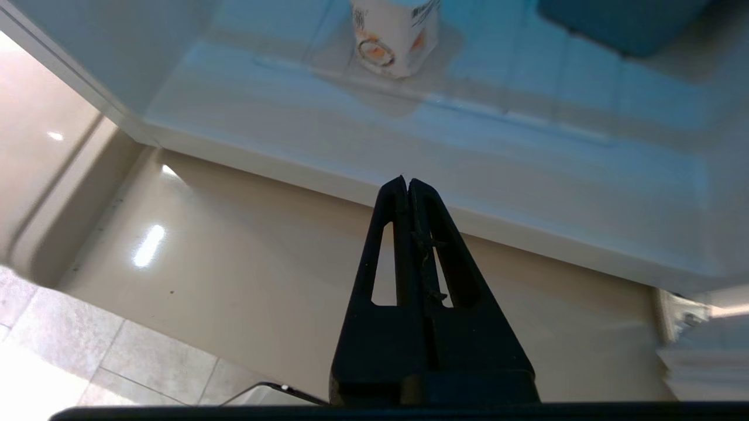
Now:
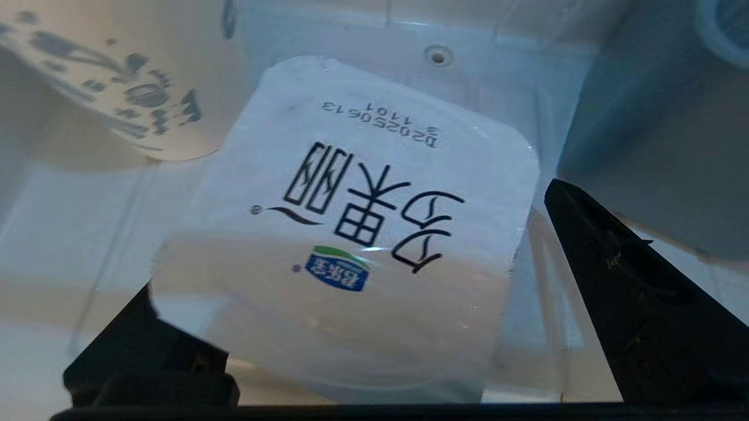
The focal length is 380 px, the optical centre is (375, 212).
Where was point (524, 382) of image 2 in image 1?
[500, 103]
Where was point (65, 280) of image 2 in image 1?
[267, 34]
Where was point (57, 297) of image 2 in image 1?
[263, 41]
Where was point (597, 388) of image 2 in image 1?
[544, 114]
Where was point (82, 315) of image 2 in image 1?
[275, 49]
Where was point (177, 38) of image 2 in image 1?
out of view
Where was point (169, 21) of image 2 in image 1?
out of view
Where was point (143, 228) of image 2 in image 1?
[305, 15]
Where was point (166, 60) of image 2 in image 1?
out of view
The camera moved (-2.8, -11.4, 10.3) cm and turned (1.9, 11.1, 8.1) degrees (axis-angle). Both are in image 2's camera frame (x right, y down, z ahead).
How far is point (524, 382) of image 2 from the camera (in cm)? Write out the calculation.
In image 1: (500, 103)
Lens distortion: small
With the camera's turn undone = (500, 103) rotated by (-1.9, -11.1, -8.1) degrees = (407, 110)
Shift in y = 110 − 382 = -272 px
Pixels from centre = 110 − 212 = -102 px
Depth = (focal length × move down − pixels from centre × move ahead) / shift = (380 × (-11.4) − (-102) × 10.3) / (-272) = (-4332 − (-1050.6)) / (-272) = -3281.4 / (-272) = 12.1 cm
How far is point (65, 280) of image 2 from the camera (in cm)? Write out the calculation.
In image 1: (267, 34)
Lens distortion: small
With the camera's turn undone = (267, 34) rotated by (-1.9, -11.1, -8.1) degrees = (158, 58)
Shift in y = 58 − 280 = -222 px
Pixels from centre = 58 − 212 = -154 px
Depth = (focal length × move down − pixels from centre × move ahead) / shift = (380 × (-11.4) − (-154) × 10.3) / (-222) = (-4332 − (-1586.2)) / (-222) = -2745.8 / (-222) = 12.4 cm
